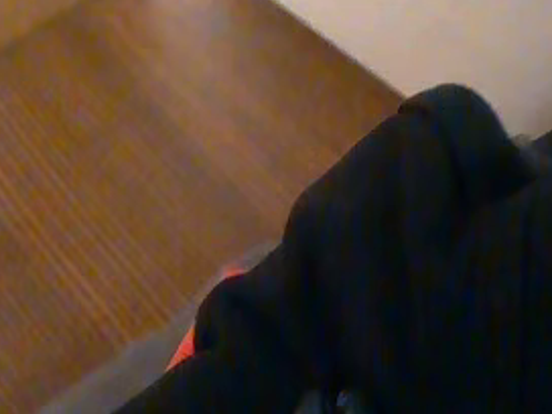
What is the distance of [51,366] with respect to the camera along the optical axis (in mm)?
234

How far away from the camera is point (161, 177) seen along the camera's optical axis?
10.55 inches

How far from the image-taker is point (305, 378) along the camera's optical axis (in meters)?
0.10

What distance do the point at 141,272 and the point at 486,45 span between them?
0.15 meters

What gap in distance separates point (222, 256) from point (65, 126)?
0.09 metres

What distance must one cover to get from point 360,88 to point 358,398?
211mm

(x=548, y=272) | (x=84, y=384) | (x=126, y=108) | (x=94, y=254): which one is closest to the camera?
(x=548, y=272)

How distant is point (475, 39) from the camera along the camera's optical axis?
0.23m

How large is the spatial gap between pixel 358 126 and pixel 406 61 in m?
0.03

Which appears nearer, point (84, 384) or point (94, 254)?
point (84, 384)

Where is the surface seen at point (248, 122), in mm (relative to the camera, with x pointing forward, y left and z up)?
(278, 11, 35)

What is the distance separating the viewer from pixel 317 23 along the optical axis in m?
0.29

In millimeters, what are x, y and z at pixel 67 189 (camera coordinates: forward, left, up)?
(269, 81, 7)

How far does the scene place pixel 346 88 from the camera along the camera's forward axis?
284mm

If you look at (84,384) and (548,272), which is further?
(84,384)

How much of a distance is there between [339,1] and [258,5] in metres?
0.05

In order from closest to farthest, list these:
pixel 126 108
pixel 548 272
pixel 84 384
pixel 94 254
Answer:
pixel 548 272 < pixel 84 384 < pixel 94 254 < pixel 126 108

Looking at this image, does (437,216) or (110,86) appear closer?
(437,216)

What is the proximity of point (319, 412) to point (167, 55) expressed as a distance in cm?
24.3

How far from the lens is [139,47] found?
0.30 metres

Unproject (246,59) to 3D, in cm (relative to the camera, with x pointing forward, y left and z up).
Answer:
(29.6, 1.2, 6.6)

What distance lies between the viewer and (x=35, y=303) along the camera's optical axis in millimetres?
246

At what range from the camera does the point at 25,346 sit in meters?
0.24
